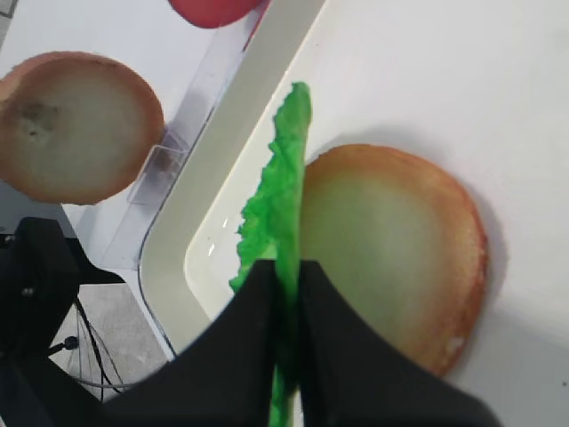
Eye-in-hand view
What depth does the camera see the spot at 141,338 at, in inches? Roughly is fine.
67 inches

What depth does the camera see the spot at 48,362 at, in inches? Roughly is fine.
15 inches

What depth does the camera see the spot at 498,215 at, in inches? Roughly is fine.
6 inches

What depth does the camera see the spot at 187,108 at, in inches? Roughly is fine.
11 inches

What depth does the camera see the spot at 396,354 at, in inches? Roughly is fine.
3 inches

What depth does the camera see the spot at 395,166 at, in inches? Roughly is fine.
6 inches

